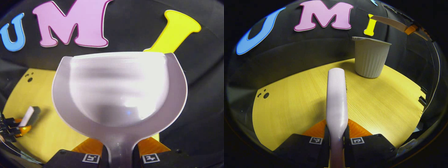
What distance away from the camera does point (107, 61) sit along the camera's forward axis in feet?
0.555

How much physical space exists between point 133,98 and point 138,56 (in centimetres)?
8.4

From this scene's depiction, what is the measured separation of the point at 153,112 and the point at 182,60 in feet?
1.312

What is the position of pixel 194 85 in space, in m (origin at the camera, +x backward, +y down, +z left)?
(-0.491, 0.004, -0.559)

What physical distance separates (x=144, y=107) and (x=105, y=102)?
6.4cm

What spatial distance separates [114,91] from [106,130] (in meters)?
0.072

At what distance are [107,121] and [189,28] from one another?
0.395m

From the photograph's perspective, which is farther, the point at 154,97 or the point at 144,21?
the point at 144,21

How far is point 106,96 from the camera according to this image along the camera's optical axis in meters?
0.163

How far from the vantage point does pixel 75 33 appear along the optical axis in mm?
336

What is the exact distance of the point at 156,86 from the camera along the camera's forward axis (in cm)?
15.5

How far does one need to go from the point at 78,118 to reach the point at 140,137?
3.72 inches

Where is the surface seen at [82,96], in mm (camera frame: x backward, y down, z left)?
(-166, 25, 52)

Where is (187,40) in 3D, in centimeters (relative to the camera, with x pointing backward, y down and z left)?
(-25.5, -19.8, -28.0)

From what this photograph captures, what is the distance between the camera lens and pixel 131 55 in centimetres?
16.4

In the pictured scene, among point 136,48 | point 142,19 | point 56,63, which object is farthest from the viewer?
point 56,63

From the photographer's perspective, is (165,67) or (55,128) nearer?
(165,67)

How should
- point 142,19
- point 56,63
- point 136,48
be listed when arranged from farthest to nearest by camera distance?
1. point 56,63
2. point 136,48
3. point 142,19

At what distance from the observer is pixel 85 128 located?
0.395 feet

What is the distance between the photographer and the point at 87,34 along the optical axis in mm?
341

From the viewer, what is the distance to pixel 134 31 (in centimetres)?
29.7

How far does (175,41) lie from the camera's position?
28.1 cm

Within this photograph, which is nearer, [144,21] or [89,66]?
[89,66]
